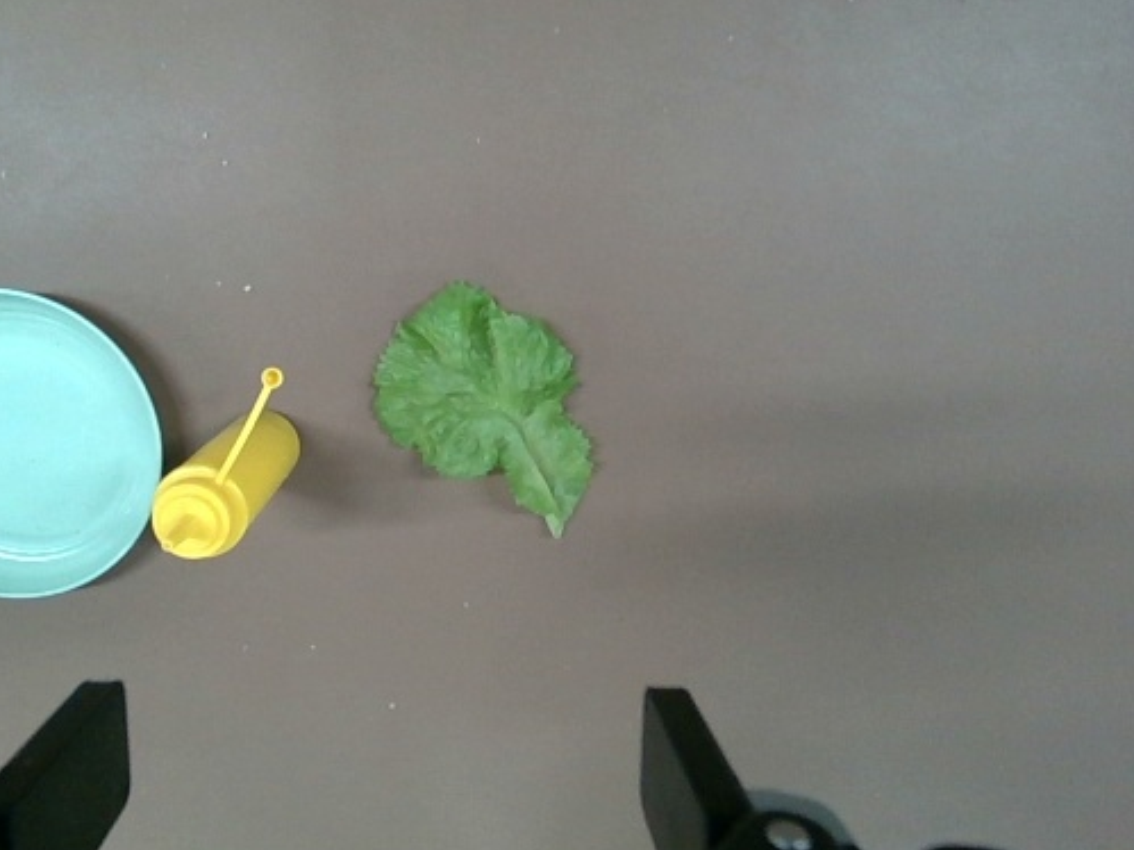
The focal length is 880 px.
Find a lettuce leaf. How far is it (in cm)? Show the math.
Pixel: (473, 378)
Edge pixels: (391, 341), (589, 453)
Apparent size = sqrt((589 - 391)**2 + (453 - 341)**2) = 227 px
True size ~ 14.2 cm
Distance from the camera = focal length * true size / apparent size = 880 * 14.2 / 227 = 55.0 cm
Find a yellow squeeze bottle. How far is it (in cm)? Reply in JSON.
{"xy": [210, 498], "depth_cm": 41.2}
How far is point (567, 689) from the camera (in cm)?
59.0
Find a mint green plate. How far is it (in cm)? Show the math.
Pixel: (3, 439)
Edge pixels: (3, 289), (3, 596)
Apparent size = 596 - 289 = 307 px
True size ~ 19.7 cm
Distance from the camera = focal length * true size / apparent size = 880 * 19.7 / 307 = 56.5 cm
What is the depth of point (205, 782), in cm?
60.9
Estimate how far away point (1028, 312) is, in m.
0.54
